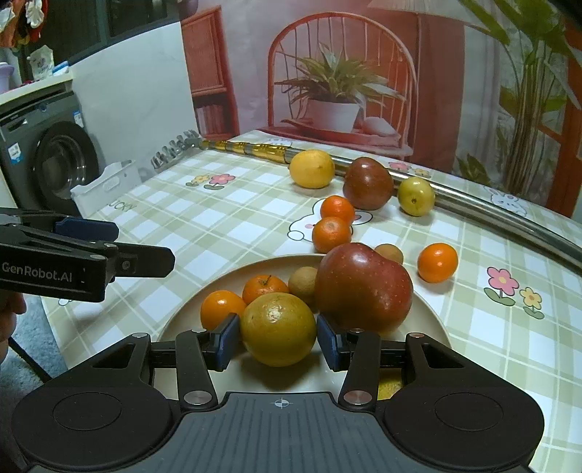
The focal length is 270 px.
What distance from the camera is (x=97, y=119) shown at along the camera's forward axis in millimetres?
1109

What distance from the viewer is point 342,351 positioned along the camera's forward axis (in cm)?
9.7

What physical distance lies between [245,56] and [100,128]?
1026 millimetres

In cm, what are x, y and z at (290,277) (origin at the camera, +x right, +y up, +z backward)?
(0.9, -1.8, -21.2)

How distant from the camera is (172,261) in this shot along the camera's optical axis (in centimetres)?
17.2

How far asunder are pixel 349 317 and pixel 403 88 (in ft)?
1.992

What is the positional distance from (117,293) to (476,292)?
13.98 inches

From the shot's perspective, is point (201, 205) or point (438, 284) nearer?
point (438, 284)

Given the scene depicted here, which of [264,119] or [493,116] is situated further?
[264,119]

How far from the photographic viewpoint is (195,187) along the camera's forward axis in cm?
41.1

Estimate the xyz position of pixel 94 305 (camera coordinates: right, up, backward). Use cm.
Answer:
(-19.4, -5.3, -23.4)

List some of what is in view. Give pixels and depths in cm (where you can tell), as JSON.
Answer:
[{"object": "big red apple", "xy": [363, 287], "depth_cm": 15.4}, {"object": "longan", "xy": [303, 283], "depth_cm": 20.1}, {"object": "white basket", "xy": [105, 185], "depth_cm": 99.0}, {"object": "beige plate", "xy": [429, 313], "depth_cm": 16.6}, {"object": "washing machine", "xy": [47, 160]}, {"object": "yellow-green orange", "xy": [278, 329], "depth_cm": 12.8}]

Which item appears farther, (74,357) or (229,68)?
(229,68)

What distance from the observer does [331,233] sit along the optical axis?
248 mm

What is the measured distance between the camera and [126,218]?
1.186 ft

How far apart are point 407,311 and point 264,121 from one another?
763 mm

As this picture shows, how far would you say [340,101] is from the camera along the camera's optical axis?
613 mm

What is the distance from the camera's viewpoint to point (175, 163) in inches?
23.95
